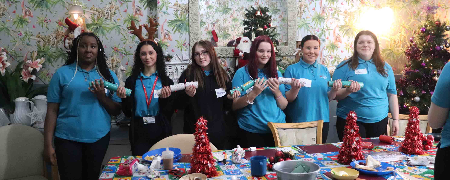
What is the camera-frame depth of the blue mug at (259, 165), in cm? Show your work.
Edges: (258, 155), (258, 177)
Real span across the line of sight ≈ 9.1 cm
Apparent span = 177 - 155 = 22 px
Focal length ≈ 300 px
Distance = focal length * real span / apparent span = 300 * 9.1 / 22 = 124.1 cm
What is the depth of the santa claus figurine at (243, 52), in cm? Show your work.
Edges: (243, 36), (238, 68)
Real span across the line of sight ≈ 36.5 cm
Apparent span = sqrt((243 - 238)^2 + (68 - 36)^2) = 32 px
Distance = focal length * real span / apparent span = 300 * 36.5 / 32 = 342.2 cm
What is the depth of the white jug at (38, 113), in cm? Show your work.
Edges: (40, 95), (37, 128)
Real span across the line of sight ≈ 33.0 cm
Apparent span = sqrt((40 - 37)^2 + (128 - 95)^2) = 33 px
Distance = focal length * real span / apparent span = 300 * 33.0 / 33 = 300.0 cm
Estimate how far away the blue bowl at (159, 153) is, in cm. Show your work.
Edges: (142, 156), (181, 154)
Real span across the line of sight ≈ 21.3 cm
Apparent span = sqrt((181 - 142)^2 + (156 - 154)^2) = 39 px
Distance = focal length * real span / apparent span = 300 * 21.3 / 39 = 163.8 cm
